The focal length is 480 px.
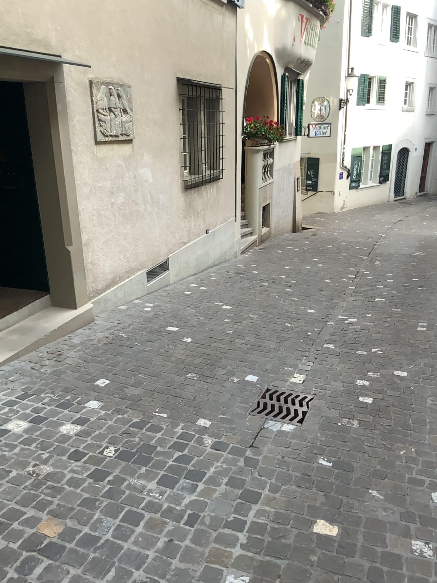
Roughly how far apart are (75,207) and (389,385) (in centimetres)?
330

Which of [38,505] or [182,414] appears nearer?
[38,505]

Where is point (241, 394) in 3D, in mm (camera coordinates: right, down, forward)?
(176, 808, 3596)

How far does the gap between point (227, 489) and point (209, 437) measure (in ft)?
1.69

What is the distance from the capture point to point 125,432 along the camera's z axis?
294 centimetres

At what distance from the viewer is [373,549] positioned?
208cm

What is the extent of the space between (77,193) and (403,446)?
147 inches

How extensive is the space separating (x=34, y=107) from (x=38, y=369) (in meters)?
2.33

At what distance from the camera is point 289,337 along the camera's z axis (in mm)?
4875

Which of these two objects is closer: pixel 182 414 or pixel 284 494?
pixel 284 494

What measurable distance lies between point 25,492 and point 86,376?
142 centimetres

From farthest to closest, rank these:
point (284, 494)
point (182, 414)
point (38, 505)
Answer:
point (182, 414) > point (284, 494) > point (38, 505)

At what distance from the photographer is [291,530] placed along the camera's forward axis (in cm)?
218

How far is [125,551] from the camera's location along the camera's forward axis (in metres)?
2.03

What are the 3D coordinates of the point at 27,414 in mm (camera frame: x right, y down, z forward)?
(-1210, 822, 3078)

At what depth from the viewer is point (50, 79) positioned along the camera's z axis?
4.17m

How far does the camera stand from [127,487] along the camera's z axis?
2.43m

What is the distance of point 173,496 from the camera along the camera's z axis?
2.39 meters

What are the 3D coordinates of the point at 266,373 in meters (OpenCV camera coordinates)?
(0.40, 0.73, 4.00)

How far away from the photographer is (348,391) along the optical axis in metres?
3.68

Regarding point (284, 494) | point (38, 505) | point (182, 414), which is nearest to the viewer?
point (38, 505)

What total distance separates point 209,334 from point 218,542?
2789mm
